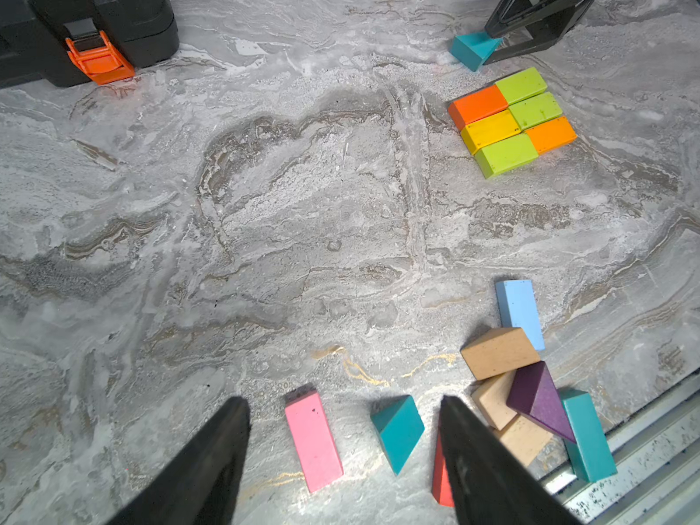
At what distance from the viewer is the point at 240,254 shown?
27.3 centimetres

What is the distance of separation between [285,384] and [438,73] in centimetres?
35.7

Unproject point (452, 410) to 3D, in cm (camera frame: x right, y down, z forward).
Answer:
(3.2, 4.2, 9.3)

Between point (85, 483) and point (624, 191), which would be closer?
point (85, 483)

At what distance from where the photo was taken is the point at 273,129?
302mm

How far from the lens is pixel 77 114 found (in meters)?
0.281

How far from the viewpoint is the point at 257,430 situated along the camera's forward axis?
24.7 cm

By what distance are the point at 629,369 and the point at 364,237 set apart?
0.284m

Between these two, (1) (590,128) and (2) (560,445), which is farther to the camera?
(1) (590,128)

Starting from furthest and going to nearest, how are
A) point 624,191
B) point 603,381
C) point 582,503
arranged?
point 624,191, point 603,381, point 582,503

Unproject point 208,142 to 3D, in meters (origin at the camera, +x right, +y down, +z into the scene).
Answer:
(-0.144, -0.114, 0.291)

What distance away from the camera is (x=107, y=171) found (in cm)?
27.4

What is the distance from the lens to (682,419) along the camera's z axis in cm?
28.7

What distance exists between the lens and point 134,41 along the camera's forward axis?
0.265m

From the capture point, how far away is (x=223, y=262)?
10.64 inches

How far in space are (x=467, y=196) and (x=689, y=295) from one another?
25.4 centimetres

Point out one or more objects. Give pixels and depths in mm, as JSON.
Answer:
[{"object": "pink block", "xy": [313, 441], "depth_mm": 239}, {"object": "teal wedge", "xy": [473, 49], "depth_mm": 324}]

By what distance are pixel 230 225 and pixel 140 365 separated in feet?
0.436
